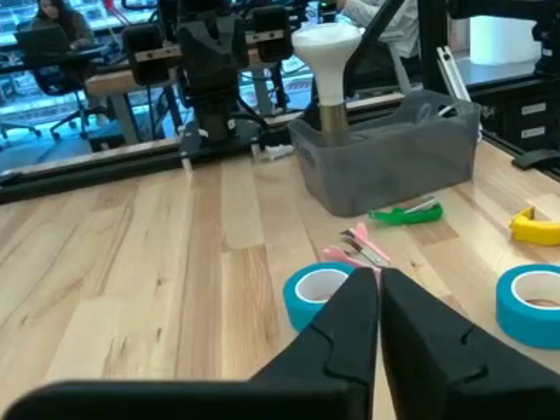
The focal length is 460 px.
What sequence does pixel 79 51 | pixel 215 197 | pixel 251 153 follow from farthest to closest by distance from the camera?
1. pixel 79 51
2. pixel 251 153
3. pixel 215 197

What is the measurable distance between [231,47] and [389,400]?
1.302 ft

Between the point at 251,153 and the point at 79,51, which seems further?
the point at 79,51

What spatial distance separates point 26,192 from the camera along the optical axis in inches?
29.09

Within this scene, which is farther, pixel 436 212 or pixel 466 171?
pixel 466 171

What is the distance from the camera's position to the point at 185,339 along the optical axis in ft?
1.196

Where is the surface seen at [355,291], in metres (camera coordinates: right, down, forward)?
(0.015, 0.016, 0.090)

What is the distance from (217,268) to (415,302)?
1.236 feet

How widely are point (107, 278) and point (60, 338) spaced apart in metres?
0.084

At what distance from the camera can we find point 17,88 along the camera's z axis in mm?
4112

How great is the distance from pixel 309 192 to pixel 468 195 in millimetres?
183

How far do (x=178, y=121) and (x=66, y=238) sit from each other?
2559 mm

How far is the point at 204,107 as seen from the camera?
27.85 inches

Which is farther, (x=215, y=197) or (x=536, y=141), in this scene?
(x=536, y=141)

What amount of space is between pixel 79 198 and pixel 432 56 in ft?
1.869

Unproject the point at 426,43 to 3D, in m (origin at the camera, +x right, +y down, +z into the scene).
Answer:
(0.229, -0.260, 0.694)

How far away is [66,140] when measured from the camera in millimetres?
4141

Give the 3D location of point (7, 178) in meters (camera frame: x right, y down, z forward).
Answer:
(-0.428, -0.050, 0.784)

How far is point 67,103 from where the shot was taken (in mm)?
4220

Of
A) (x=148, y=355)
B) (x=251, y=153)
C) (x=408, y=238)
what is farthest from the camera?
(x=251, y=153)

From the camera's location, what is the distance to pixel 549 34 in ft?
2.388

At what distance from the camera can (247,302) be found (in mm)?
391

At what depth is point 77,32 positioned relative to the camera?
376.1 cm
